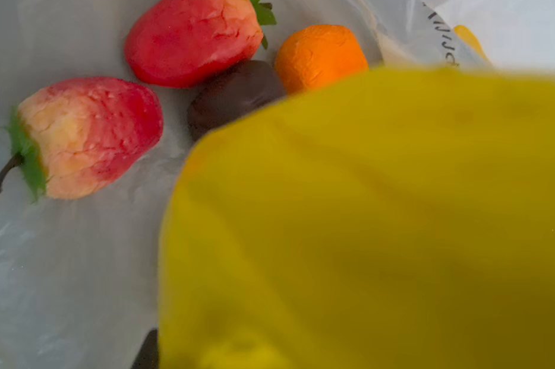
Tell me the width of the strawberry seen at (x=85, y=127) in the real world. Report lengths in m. roughly 0.066 metres
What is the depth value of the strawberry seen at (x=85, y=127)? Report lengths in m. roughly 0.173 metres
